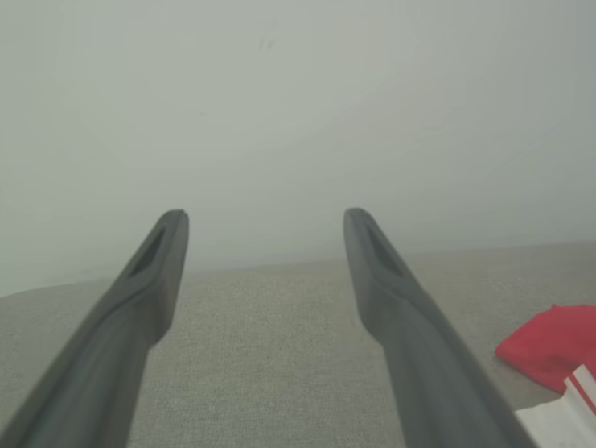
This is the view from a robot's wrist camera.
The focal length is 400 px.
Measured from the camera, the spot at pixel 569,9 sits behind the spot at pixel 322,330 by 19cm.
Measured from the camera, the spot at pixel 309,304 sits behind the spot at pixel 68,367 by 34cm.
Measured from the camera, the spot at pixel 288,239 sits behind the spot at pixel 199,39 by 14cm.
